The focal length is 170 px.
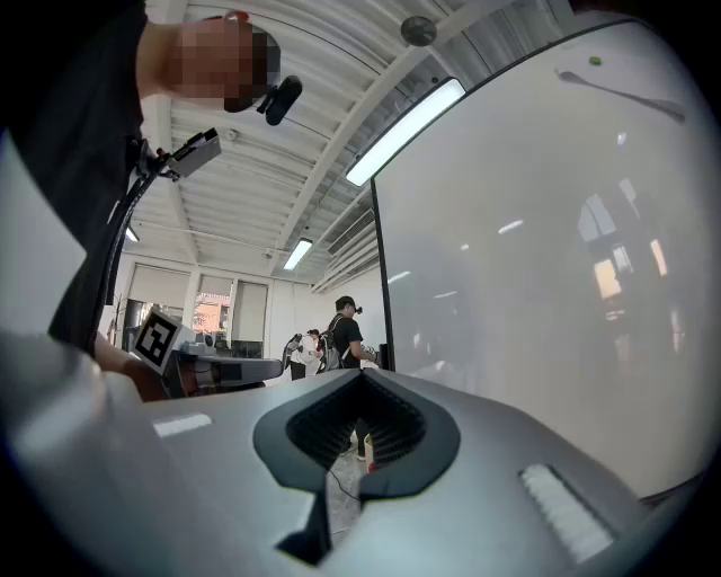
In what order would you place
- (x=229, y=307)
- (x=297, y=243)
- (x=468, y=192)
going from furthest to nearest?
(x=229, y=307) > (x=297, y=243) > (x=468, y=192)

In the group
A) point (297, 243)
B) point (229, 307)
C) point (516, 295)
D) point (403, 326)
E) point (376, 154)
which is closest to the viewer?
point (516, 295)

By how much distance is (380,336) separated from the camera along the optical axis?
2.743 meters

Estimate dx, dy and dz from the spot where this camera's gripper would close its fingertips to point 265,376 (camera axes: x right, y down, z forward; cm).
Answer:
(-11.5, 6.3, 7.2)

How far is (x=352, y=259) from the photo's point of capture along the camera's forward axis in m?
2.858

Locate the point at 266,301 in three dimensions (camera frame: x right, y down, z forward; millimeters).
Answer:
(-2360, 425, 3788)

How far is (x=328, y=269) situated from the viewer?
12.050 feet

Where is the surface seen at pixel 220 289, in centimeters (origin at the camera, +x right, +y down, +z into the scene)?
(-327.8, 11.6, 320.9)

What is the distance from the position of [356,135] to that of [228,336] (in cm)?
430.5

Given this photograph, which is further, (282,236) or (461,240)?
(282,236)

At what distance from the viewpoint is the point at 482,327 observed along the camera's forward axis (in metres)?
0.240

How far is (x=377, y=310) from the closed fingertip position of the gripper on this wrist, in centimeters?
280.0

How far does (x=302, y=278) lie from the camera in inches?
162.99

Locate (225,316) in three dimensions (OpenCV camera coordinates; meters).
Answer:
(-3.107, 0.726, 3.184)

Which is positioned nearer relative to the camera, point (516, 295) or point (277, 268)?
point (516, 295)

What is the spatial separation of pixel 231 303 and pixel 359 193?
362.2 centimetres

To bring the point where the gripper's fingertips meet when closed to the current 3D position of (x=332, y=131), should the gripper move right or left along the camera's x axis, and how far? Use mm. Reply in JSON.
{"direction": "left", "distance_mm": 262}

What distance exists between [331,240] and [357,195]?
1.060m

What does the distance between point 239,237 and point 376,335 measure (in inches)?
114.92

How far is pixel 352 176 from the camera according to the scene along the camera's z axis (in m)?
1.345

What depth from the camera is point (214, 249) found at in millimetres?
2698

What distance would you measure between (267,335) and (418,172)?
429.7 cm

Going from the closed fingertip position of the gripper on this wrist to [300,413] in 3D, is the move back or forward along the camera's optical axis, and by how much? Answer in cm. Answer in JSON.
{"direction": "back", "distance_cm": 4.1}

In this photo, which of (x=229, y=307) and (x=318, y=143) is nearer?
(x=318, y=143)

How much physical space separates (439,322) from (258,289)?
4376mm

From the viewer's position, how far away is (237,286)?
11.244 ft

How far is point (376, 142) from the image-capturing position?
1.063 metres
